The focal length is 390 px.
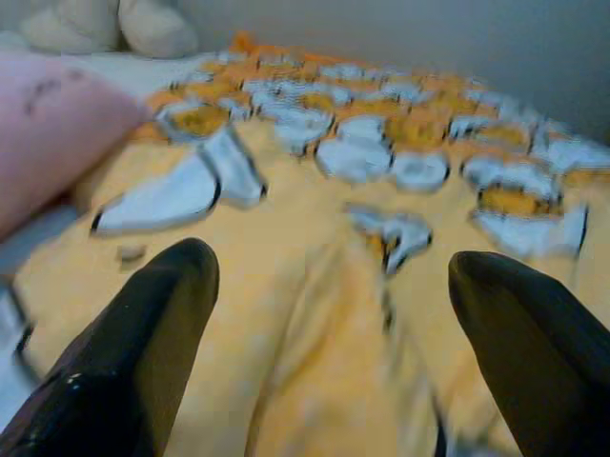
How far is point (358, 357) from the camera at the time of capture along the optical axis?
20.4cm

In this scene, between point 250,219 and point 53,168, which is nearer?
point 250,219

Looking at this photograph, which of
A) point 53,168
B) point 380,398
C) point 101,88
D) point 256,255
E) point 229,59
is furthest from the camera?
point 229,59

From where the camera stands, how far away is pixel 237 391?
0.646 ft

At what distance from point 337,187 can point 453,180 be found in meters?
0.146

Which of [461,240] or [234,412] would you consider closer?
[234,412]

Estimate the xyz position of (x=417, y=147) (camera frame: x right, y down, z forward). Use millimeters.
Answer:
(166, -115, 571)

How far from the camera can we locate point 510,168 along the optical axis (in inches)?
20.47

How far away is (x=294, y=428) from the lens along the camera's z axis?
0.624ft

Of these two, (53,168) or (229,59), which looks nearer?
(53,168)

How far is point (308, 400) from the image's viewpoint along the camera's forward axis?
195 mm

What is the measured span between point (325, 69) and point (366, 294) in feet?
3.019

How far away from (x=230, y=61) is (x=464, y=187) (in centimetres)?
78.6

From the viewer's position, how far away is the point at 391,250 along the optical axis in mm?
350

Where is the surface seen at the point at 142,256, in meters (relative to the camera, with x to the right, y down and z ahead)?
(-0.117, 0.023, 0.278)

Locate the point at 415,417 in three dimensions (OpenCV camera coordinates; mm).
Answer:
(55, 96, 193)

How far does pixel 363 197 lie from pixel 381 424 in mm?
271

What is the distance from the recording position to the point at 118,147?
1.420 feet

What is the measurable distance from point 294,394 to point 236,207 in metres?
0.163

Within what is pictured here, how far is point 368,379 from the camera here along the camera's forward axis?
197 mm

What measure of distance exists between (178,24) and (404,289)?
40.97 inches

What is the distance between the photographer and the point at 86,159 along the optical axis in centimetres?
37.9

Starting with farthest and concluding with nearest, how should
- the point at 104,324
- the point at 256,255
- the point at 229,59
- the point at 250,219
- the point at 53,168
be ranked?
the point at 229,59, the point at 53,168, the point at 250,219, the point at 256,255, the point at 104,324
